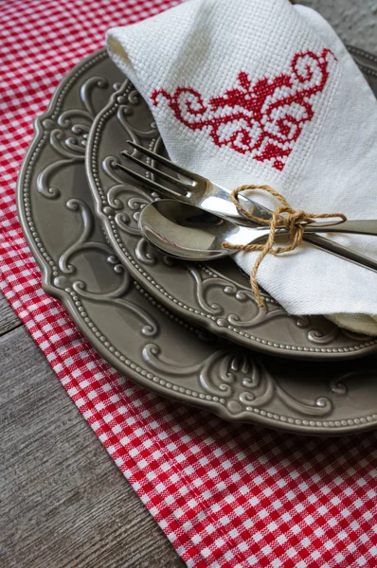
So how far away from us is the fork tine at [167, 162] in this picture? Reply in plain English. Its depth is about 55.2cm.
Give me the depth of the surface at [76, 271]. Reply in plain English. 52.6cm, roughly.
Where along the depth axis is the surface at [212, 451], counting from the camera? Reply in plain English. Maybe 51.3cm.
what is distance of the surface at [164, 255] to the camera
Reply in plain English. Somewhere near 52.0cm.
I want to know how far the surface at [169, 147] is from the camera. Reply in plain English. Depth: 56.6cm.
